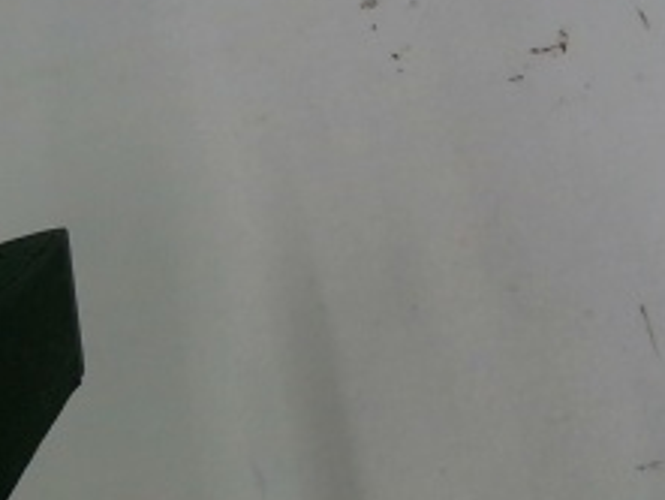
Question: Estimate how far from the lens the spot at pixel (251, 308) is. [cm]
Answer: The camera is 20.3 centimeters from the spot at pixel (251, 308).

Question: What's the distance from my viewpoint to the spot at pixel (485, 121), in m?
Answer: About 0.216 meters.

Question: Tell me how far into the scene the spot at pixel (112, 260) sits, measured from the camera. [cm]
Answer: 20.6 centimeters from the camera.

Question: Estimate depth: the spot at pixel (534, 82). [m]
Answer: Somewhere near 0.219 meters.

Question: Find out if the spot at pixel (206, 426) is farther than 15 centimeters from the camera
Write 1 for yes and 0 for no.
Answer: 1

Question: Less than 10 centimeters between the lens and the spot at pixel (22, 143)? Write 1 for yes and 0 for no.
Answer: 0

